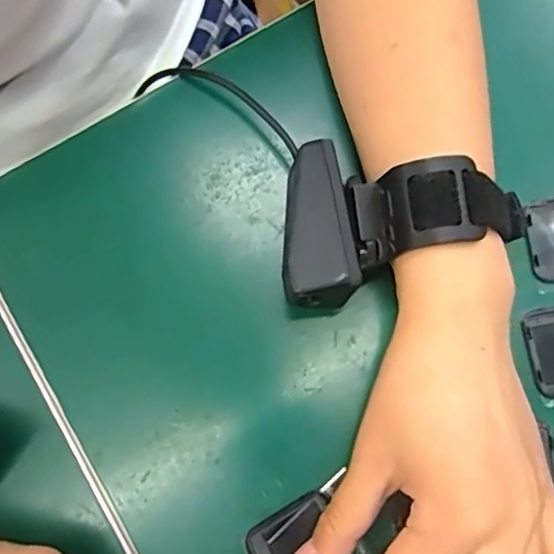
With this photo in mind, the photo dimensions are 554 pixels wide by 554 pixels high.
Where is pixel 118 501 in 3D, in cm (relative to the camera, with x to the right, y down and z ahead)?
(-7.0, 9.9, 27.0)

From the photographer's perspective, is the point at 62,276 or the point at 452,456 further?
the point at 62,276

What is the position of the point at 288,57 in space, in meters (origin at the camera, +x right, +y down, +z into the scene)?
(0.006, -0.109, 0.308)

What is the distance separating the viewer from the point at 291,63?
30.8 centimetres

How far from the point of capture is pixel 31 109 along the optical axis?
39.4cm

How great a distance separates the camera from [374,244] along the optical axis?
0.834 feet

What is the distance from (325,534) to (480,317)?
0.344 ft

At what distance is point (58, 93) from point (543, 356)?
324 mm

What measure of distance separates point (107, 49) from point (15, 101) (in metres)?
0.066

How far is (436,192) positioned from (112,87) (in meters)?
0.263

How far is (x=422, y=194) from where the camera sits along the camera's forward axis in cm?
23.6

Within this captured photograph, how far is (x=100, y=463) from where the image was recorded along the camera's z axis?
27.5 cm

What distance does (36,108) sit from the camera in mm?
395

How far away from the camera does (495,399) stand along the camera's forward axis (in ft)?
0.740

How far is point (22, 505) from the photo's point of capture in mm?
281

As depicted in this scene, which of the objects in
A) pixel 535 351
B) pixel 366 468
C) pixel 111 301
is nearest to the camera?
pixel 366 468

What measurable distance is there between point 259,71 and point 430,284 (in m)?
0.147

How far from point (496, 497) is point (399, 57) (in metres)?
0.174

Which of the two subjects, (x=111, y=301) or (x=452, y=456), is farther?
(x=111, y=301)

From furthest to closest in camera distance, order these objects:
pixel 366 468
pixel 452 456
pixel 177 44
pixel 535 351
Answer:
pixel 177 44, pixel 535 351, pixel 366 468, pixel 452 456

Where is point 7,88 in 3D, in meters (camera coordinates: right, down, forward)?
(-0.168, -0.118, 0.389)

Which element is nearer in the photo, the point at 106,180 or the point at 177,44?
the point at 177,44

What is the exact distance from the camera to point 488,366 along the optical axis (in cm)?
23.1
